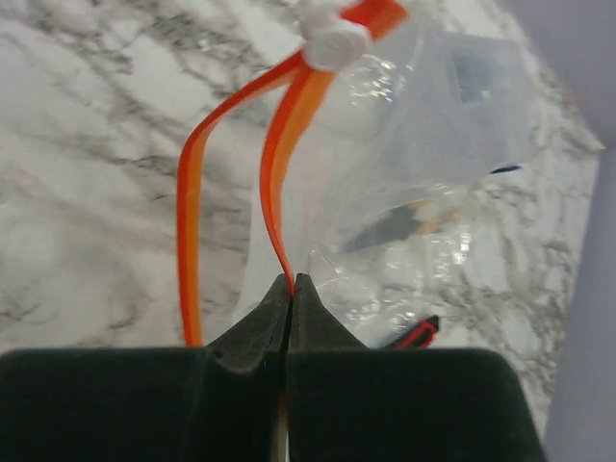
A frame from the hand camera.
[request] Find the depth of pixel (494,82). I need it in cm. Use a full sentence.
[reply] Looking through the camera, pixel (494,82) is about 43.3 cm away.
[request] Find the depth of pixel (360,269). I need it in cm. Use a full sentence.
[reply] Looking through the camera, pixel (360,269) is about 34.8 cm away.
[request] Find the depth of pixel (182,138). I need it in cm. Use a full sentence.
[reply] Looking through the camera, pixel (182,138) is about 25.7 cm away.
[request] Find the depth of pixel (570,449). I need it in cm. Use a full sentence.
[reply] Looking through the camera, pixel (570,449) is about 54.5 cm away.
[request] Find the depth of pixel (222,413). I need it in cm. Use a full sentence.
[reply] Looking through the camera, pixel (222,413) is about 4.3 cm away.
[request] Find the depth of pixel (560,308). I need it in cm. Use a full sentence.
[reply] Looking through the camera, pixel (560,308) is about 57.8 cm away.
